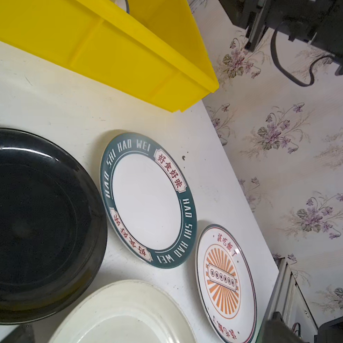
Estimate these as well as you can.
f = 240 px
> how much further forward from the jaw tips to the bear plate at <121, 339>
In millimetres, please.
I'd say 89 millimetres.
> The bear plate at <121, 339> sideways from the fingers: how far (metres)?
Approximately 0.027 metres to the left.
